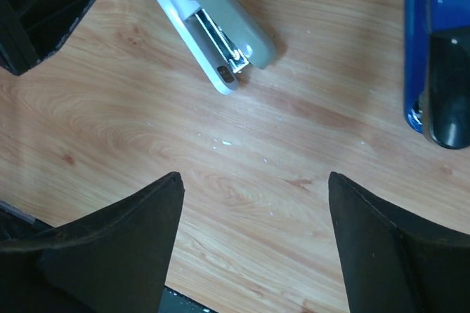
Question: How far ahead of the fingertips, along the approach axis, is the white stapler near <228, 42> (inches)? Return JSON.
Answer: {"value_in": 4.5}

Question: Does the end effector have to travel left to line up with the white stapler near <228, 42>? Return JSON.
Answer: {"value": true}

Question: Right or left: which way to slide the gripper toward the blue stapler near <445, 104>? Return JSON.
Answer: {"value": "right"}

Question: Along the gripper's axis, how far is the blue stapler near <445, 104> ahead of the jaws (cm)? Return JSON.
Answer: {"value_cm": 3.4}

